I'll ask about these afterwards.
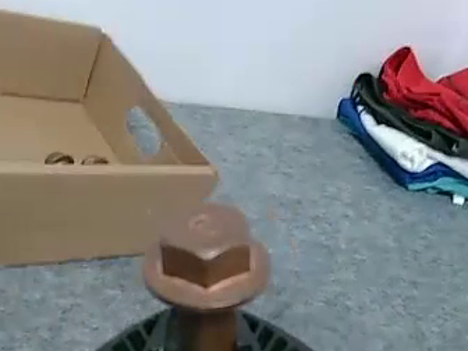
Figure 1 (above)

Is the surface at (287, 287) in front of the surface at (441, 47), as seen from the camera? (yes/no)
Yes.
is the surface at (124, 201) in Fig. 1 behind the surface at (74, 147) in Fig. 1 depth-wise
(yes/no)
No.
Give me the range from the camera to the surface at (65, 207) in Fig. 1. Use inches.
13 inches.
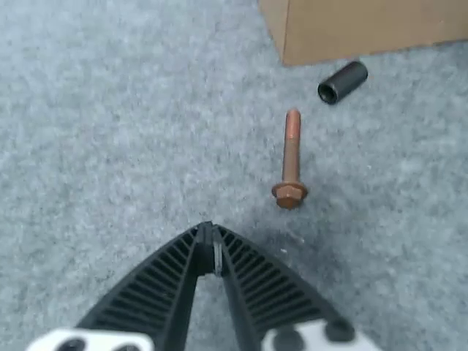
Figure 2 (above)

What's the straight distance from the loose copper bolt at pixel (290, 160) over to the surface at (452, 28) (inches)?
7 inches.
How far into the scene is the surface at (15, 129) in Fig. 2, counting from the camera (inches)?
9 inches.
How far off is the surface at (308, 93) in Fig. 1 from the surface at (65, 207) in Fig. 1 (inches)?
16 inches.
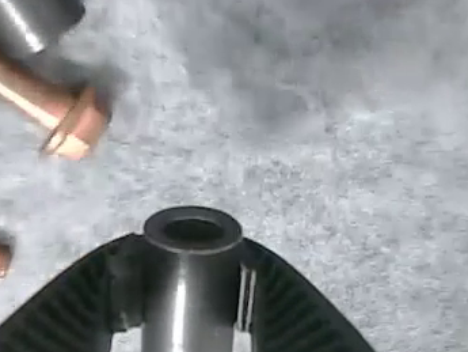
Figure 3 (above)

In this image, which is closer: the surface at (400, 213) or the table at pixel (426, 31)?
The table at pixel (426, 31).
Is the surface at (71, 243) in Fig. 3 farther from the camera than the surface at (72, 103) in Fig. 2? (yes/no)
No.
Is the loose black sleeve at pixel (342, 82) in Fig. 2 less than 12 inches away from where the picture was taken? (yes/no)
Yes.
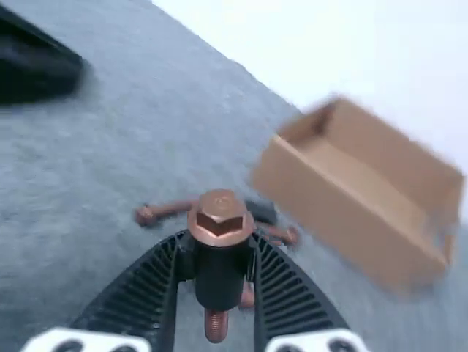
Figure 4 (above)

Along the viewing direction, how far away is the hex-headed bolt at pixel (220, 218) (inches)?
4 inches.
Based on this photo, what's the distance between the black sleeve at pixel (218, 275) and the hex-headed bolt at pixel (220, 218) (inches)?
1 inch.
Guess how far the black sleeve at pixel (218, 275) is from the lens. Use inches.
5 inches.
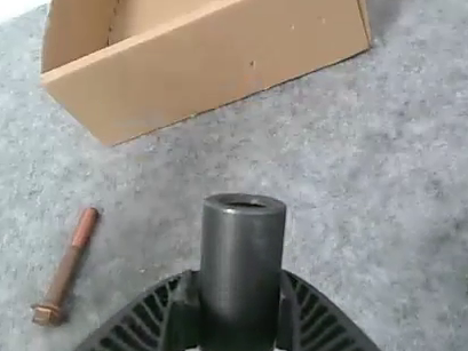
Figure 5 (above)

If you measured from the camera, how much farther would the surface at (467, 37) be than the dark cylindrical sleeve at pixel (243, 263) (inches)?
7 inches.
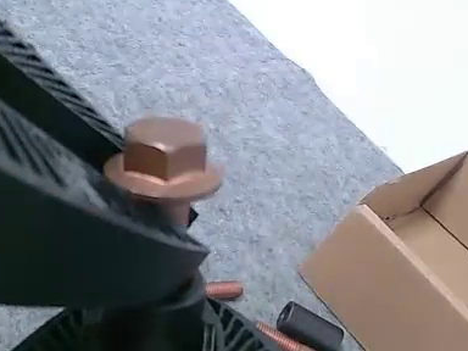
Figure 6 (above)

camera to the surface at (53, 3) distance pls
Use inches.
18 inches.
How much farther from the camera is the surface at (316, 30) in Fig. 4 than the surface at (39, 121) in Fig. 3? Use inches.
13 inches.
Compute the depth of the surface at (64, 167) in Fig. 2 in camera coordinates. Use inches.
9 inches.
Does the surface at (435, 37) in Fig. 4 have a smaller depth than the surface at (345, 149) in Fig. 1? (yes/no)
Yes.
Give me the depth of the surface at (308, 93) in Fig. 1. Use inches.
28 inches.
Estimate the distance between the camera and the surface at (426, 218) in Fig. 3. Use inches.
7 inches.
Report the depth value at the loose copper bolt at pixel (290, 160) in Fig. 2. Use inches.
8 inches.
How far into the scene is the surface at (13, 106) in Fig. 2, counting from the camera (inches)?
10 inches.
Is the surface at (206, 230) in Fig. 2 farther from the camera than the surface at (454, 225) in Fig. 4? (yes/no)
No.
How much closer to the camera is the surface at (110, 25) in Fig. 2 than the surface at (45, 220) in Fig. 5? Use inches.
2 inches.
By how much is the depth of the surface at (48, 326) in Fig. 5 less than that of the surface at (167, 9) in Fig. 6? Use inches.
9 inches.
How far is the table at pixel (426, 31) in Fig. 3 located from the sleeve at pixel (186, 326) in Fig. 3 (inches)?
3 inches.
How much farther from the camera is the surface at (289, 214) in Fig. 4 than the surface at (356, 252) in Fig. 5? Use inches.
4 inches.
